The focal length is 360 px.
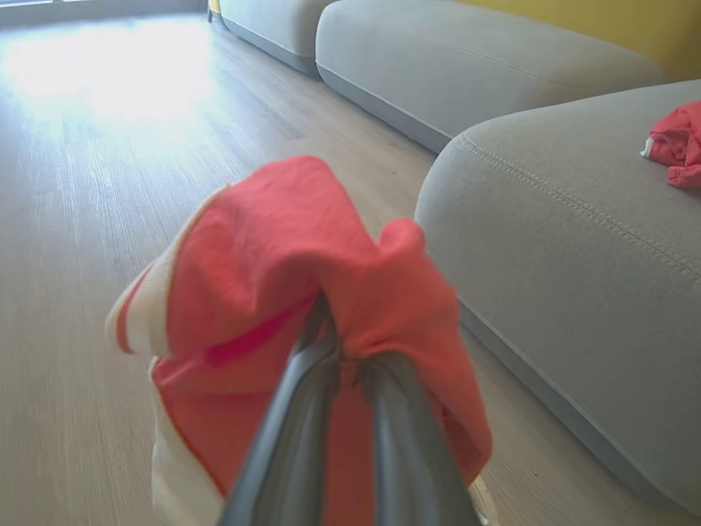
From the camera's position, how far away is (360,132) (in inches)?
50.97

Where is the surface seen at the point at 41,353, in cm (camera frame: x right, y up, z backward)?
(-52.9, -15.5, -61.4)

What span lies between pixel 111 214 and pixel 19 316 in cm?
31.8

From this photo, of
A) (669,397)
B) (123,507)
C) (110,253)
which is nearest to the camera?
(669,397)

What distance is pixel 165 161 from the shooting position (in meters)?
1.09

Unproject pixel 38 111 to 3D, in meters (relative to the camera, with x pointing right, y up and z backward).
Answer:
(-1.189, 0.576, -1.328)

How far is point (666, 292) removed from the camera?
1.112 feet

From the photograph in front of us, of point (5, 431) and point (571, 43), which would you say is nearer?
point (5, 431)

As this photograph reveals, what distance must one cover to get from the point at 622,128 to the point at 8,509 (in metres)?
0.96

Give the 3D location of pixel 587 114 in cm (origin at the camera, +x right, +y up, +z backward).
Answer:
(35.4, 22.2, -51.5)

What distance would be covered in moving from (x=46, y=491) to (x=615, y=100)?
1.03 metres

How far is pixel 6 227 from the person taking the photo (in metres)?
0.84

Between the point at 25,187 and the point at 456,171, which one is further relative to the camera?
the point at 25,187

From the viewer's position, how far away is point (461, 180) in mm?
511

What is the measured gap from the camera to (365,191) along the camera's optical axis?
101.9 cm

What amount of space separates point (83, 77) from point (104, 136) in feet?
2.37

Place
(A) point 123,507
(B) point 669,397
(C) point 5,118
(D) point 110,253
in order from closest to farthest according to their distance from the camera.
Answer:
(B) point 669,397 < (A) point 123,507 < (D) point 110,253 < (C) point 5,118

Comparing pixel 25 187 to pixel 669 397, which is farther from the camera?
pixel 25 187

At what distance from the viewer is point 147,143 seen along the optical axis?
116.6 cm

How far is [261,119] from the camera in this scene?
1.33 meters

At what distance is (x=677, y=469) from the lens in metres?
0.36

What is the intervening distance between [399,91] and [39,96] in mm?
1473

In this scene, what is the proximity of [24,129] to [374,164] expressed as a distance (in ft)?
3.99
